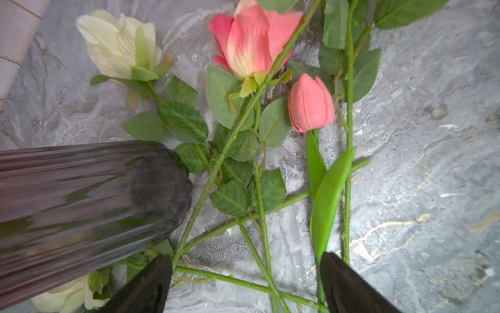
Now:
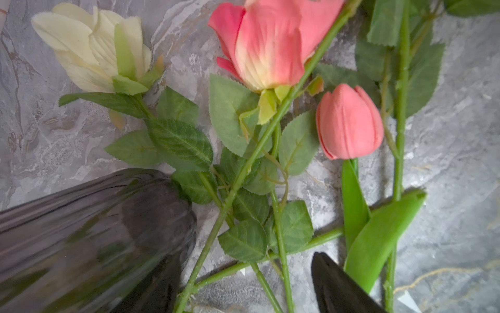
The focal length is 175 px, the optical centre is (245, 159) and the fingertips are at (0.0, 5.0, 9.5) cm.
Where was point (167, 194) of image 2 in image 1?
[169, 159]
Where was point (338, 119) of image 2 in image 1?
[300, 98]
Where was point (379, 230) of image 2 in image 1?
[331, 182]
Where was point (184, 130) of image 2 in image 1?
[186, 111]
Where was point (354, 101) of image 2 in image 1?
[311, 84]
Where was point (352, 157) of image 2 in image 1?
[312, 128]
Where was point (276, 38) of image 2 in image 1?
[254, 38]
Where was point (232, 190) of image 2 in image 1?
[221, 153]
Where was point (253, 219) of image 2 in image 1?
[238, 180]
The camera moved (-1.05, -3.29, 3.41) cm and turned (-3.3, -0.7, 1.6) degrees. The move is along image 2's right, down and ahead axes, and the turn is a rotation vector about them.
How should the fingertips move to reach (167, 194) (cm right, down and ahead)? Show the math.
Match in image 1: (169, 159)
Lens distortion: small
Corrected for the turn = (169, 159) rotated by (3.3, 0.7, -1.6) degrees = (171, 151)
Parallax in y = 151 - 194 = -43 px
Pixels from centre = 151 - 159 = -8 px
Depth = (focal length × move down - pixels from centre × move ahead) / parallax = (175 × (-3.29) - (-8) × 3.41) / (-43) = (-575.75 - (-27.28)) / (-43) = -548.47 / (-43) = 12.8 cm
Right of the camera ≈ -5.7 cm
Down from the camera ≈ 2.4 cm
From the fingertips = (right, down, depth) - fingertips = (-5.7, 2.4, 12.8) - (0.0, 5.0, 9.5) = (-5.7, -2.6, 3.3) cm
Would closing now pinch that exact spot? no
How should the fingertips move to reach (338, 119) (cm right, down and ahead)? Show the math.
Match in image 1: (300, 98)
Lens distortion: small
Corrected for the turn = (300, 98) rotated by (3.3, 0.7, -1.6) degrees = (302, 85)
Parallax in x = 302 - 338 = -36 px
Pixels from centre = 302 - 245 = 57 px
Depth = (focal length × move right - pixels from centre × move ahead) / parallax = (175 × (-1.05) - 57 × 3.41) / (-36) = (-183.75 - 194.37) / (-36) = -378.12 / (-36) = 10.5 cm
Right of the camera = (x - centre x) × depth / focal length = (338 - 245) × 10.5 / 175 = 5.6 cm
Down from the camera = (y - centre y) × depth / focal length = (119 - 159) × 10.5 / 175 = -2.4 cm
From the fingertips = (right, down, depth) - fingertips = (5.6, -2.4, 10.5) - (0.0, 5.0, 9.5) = (5.6, -7.4, 1.0) cm
Would closing now pinch that exact spot? no
